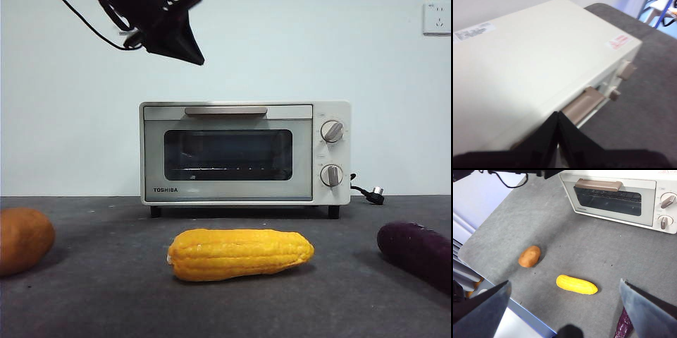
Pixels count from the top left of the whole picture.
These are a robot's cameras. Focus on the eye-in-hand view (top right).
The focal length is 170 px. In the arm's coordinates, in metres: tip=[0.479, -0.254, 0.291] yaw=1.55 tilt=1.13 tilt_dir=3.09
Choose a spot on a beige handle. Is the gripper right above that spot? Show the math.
Beige handle: at (585, 108)
Where the gripper would land: (554, 157)
Gap right in the image ≈ 0.039 m
Gap up in the image ≈ 0.066 m
Image right, in the arm's axes = (cos(yaw), sin(yaw)) = (cos(1.55), sin(1.55)) = (0.021, 1.000)
Image up, in the arm's axes = (-sin(yaw), cos(yaw)) = (-1.000, 0.021)
Move = gap right × image right + gap up × image up = 0.039 × (0.021, 1.000) + 0.066 × (-1.000, 0.021) = (-0.065, 0.040) m
Goal = tip + move = (0.479, -0.254) + (-0.065, 0.040) = (0.414, -0.214) m
Distance to move = √((-0.065)² + 0.040²) = 0.076 m
Lined up (within 0.02 m)? 0.076 ≥ 0.02, so no
